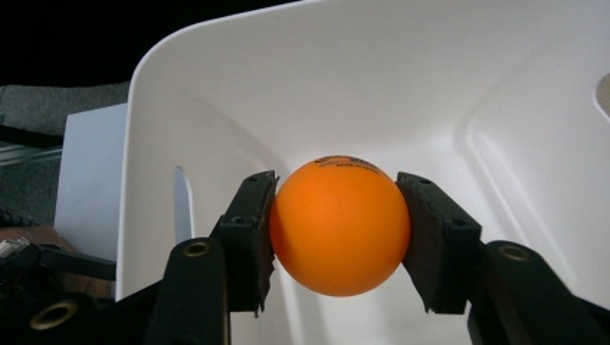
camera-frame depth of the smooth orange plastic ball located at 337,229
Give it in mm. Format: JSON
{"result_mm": 66}
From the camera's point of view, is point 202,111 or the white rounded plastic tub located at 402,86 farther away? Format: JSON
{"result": "white rounded plastic tub located at 402,86"}
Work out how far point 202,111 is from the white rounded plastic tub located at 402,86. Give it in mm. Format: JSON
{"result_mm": 139}
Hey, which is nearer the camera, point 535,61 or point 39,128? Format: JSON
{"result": "point 535,61"}
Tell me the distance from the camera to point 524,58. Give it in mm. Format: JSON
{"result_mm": 214}
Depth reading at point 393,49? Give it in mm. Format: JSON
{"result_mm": 194}
